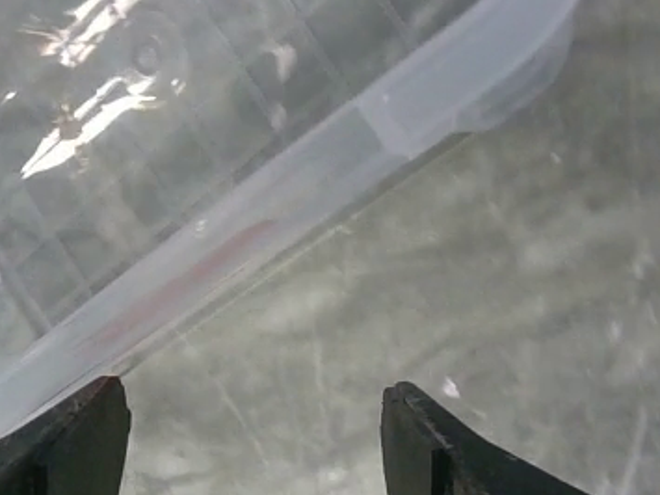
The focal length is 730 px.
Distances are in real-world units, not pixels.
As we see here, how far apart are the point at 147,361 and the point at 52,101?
0.09 meters

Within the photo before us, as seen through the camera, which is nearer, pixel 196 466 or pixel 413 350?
pixel 413 350

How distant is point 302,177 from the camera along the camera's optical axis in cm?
21.9

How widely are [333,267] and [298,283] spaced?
13mm

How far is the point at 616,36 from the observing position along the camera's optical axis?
0.625 ft

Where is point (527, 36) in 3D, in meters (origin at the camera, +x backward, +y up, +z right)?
(-0.194, 0.054, 0.050)

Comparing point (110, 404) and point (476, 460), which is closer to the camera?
point (476, 460)

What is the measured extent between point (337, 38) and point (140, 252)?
9.2cm

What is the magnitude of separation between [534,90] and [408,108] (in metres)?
0.03

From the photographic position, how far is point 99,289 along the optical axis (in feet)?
0.80

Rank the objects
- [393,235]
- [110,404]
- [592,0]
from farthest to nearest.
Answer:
[393,235], [592,0], [110,404]

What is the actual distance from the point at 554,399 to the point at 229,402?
10.1cm

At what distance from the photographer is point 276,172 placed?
221 millimetres

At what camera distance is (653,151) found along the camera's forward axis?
191mm

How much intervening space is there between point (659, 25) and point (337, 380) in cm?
12.8

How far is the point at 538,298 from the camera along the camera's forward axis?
204mm

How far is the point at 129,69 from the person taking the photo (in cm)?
23.1

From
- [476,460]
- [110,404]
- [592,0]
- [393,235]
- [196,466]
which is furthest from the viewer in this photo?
[196,466]

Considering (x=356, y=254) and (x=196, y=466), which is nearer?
(x=356, y=254)

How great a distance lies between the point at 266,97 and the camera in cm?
21.9

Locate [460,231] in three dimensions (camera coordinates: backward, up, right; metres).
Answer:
(-0.208, 0.004, 0.036)

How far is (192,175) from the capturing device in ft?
0.75

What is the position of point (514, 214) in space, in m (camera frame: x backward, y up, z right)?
(-0.203, 0.009, 0.050)
